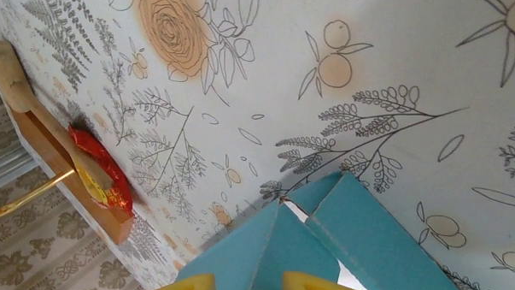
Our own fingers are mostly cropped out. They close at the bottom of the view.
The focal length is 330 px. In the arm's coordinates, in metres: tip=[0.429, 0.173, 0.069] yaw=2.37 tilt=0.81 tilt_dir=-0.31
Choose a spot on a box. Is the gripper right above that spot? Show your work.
Box: at (371, 239)
Spot straight below the gripper: (251, 286)
Offset right in the image ≈ 0.017 m
Offset up in the image ≈ -0.004 m
Image right, in the arm's axes = (cos(yaw), sin(yaw)) = (cos(2.37), sin(2.37)) = (-0.717, 0.697)
Image up, in the arm's axes = (-sin(yaw), cos(yaw)) = (-0.697, -0.717)
Move = offset right * image right + offset up * image up = 0.017 * (-0.717, 0.697) + (-0.004) * (-0.697, -0.717) = (-0.009, 0.015) m
Goal = tip + move = (0.429, 0.173) + (-0.009, 0.015) = (0.420, 0.188) m
Length of the move = sqrt((-0.009)^2 + 0.015^2) = 0.017 m
Lined up (within 0.02 m)? 0.017 < 0.02, so yes
